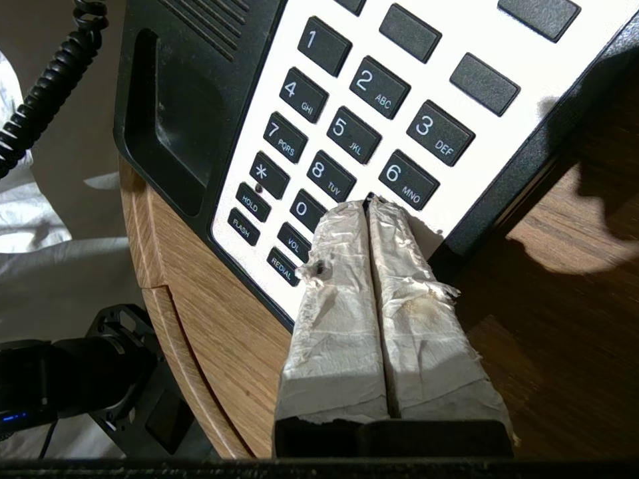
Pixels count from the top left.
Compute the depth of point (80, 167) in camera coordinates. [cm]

Roughly 54.3 cm from the viewpoint.

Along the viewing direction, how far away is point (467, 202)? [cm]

Roughly 10.8 cm.

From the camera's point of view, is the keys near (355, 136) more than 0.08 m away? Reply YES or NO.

YES

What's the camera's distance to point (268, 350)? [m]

0.203 m or so.

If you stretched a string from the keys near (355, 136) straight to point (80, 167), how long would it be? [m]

My estimate is 0.528 m.

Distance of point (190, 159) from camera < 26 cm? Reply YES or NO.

YES

